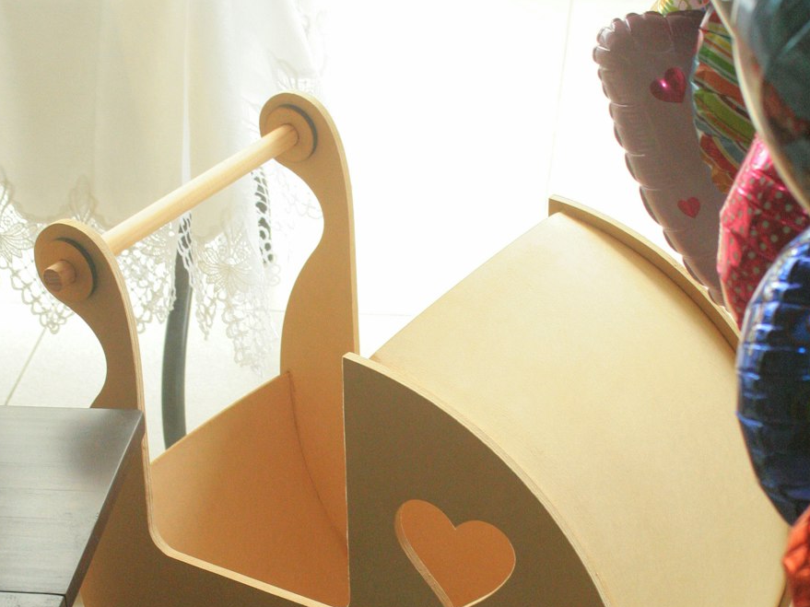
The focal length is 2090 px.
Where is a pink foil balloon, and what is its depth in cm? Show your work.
Position in the image: (664, 131)
Edge pixels: (634, 15), (714, 299)
Apparent size = sqrt((714 - 634)**2 + (299 - 15)**2) = 295 px
Real size ~ 20.5 cm
Distance = focal length * real size / apparent size = 2090 * 20.5 / 295 = 145.2 cm
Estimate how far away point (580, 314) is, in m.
1.72
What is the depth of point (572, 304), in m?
1.73
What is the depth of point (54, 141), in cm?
196.0
